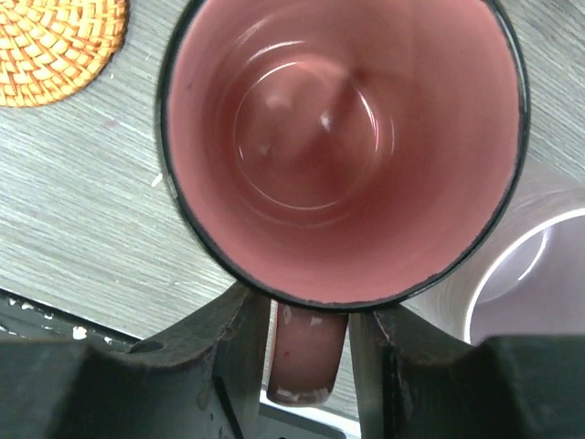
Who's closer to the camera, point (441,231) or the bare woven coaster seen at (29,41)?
Point (441,231) is nearer the lens.
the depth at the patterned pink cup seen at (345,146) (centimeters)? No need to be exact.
Around 14cm.
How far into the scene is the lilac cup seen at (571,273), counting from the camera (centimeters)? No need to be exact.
20cm from the camera.
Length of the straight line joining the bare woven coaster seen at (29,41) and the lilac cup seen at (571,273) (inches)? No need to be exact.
About 11in.
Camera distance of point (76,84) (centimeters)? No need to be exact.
Roughly 19cm from the viewpoint.
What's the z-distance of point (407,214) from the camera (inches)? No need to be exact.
5in or so.
